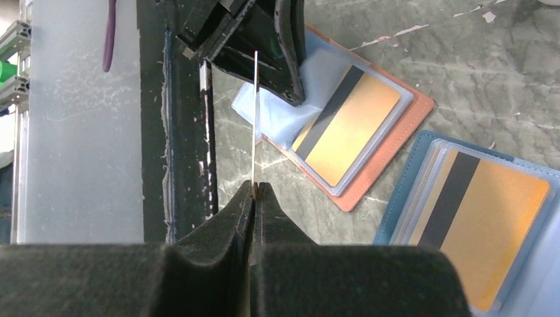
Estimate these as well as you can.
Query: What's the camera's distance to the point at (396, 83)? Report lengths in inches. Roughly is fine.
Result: 10 in
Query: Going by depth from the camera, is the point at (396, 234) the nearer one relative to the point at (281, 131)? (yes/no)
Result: Yes
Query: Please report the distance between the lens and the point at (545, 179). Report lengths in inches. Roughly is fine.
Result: 8 in
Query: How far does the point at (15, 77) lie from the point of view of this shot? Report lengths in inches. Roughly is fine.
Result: 25 in
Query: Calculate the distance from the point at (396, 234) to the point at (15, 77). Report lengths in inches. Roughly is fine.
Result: 30 in
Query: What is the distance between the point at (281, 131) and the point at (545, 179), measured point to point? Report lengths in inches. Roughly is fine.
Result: 7 in
